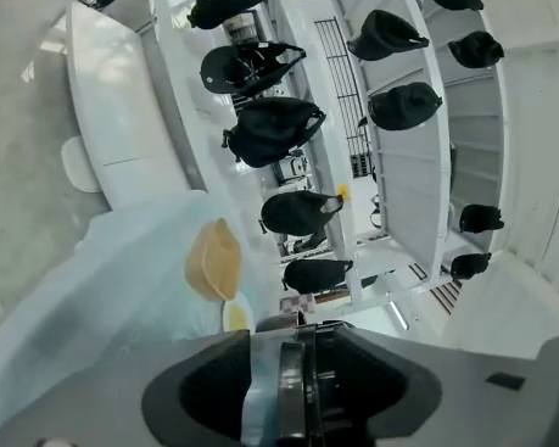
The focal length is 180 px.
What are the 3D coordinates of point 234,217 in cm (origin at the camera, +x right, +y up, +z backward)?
(-15.6, 2.2, -63.3)

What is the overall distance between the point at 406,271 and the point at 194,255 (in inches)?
195.49

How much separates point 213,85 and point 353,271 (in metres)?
0.80

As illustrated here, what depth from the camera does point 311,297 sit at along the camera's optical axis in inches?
53.39

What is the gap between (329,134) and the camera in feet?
1.70

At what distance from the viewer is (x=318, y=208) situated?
57.7cm

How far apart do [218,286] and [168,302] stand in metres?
0.14

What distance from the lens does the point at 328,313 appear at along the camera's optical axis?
822 millimetres

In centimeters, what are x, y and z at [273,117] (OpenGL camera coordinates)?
(-1.9, 28.4, -46.3)

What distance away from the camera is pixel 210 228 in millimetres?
358

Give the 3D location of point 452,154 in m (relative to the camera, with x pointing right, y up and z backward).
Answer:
(0.810, 0.352, -0.649)

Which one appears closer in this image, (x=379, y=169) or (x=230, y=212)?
(x=230, y=212)

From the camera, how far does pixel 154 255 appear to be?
9.34 inches

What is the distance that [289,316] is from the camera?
1.551 ft

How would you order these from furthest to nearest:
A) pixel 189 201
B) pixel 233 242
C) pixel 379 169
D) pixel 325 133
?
pixel 379 169 > pixel 325 133 > pixel 233 242 > pixel 189 201

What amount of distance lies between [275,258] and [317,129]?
34.43 inches

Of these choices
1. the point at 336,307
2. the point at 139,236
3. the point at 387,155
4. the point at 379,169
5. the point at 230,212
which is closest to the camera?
the point at 139,236

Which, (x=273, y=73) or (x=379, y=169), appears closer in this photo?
(x=273, y=73)

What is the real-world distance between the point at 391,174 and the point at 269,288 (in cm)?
95.8

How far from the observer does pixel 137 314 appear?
0.17 m

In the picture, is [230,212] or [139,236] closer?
[139,236]

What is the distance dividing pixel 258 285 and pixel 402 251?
1.04 metres

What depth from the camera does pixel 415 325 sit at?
10.440 ft
